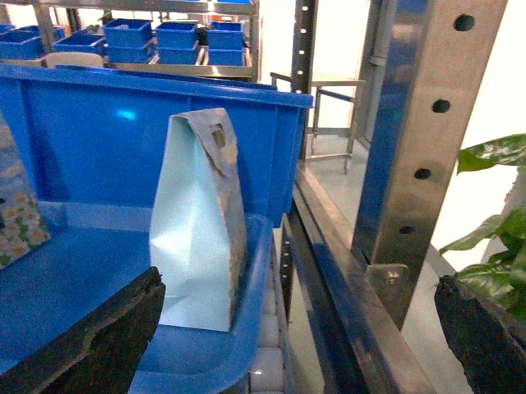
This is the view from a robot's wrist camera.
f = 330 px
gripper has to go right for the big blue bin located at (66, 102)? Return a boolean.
False

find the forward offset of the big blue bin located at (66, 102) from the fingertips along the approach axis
The approach-axis offset between the TCP and the big blue bin located at (66, 102) is 0.299 metres.

